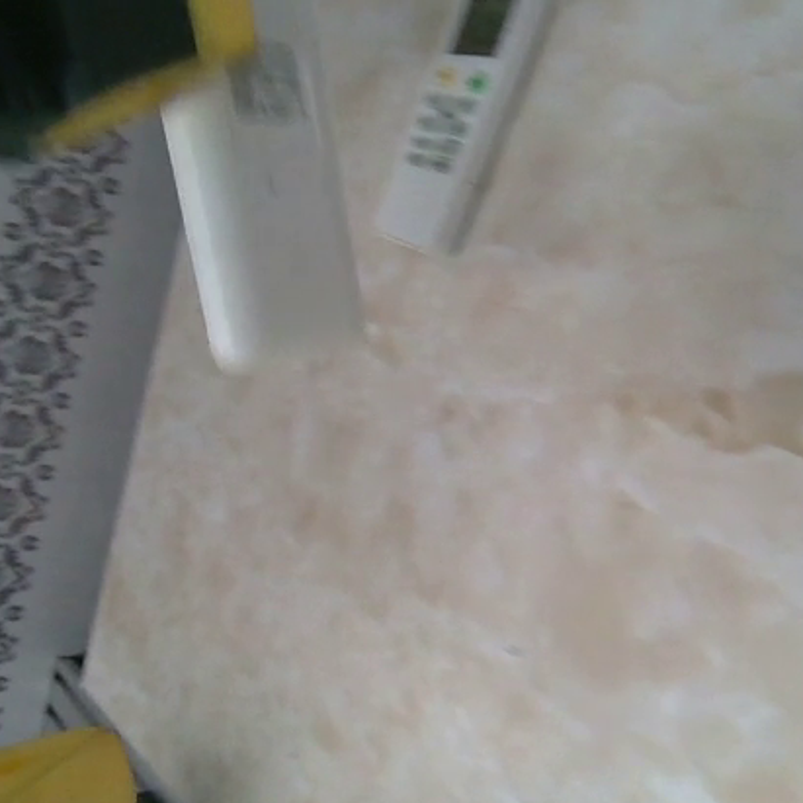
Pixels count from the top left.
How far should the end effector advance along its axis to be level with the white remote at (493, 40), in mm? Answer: around 317 millimetres
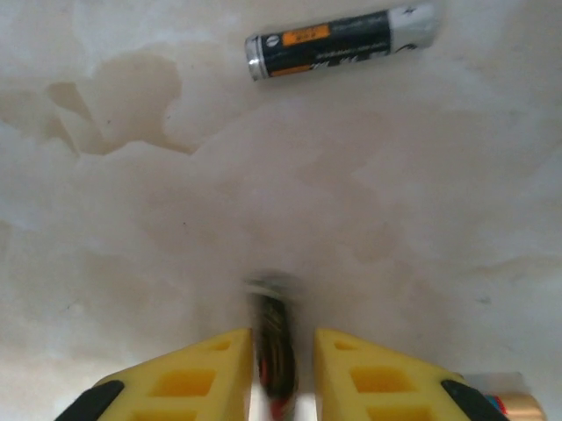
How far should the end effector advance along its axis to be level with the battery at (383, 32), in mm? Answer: around 15 millimetres
